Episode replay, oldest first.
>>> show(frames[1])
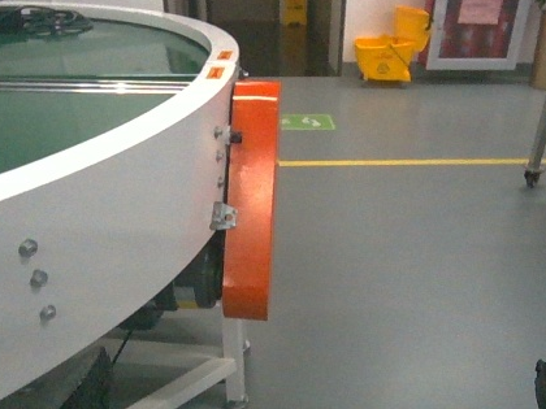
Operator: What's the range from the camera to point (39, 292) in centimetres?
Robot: about 58.8 cm
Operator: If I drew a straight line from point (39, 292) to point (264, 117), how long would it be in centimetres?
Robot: about 49.9 cm
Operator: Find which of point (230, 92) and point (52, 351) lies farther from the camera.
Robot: point (230, 92)
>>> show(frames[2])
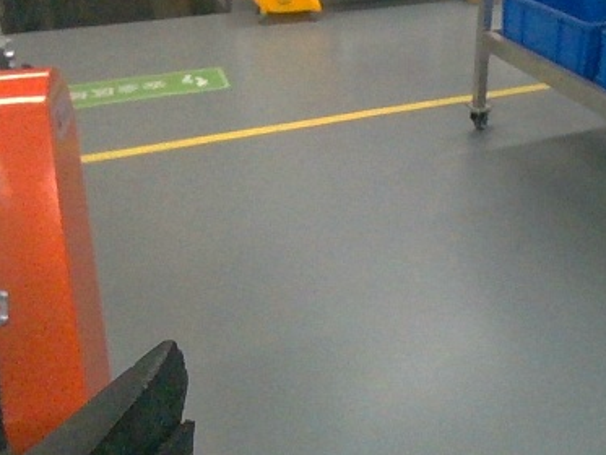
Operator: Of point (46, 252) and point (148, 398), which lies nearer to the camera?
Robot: point (148, 398)
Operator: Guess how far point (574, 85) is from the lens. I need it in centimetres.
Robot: about 181.6 cm
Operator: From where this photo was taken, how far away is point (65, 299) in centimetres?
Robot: about 76.3 cm
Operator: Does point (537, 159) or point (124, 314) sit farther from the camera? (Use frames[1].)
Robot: point (537, 159)
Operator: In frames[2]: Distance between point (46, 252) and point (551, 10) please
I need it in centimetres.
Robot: about 166.4 cm
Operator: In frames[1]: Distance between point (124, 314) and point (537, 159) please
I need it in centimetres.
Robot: about 224.6 cm
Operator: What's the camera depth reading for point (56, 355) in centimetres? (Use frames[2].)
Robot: about 75.8 cm
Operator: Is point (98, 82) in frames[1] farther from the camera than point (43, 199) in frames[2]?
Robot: yes
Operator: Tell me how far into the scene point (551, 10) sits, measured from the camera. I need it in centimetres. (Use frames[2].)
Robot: about 188.1 cm
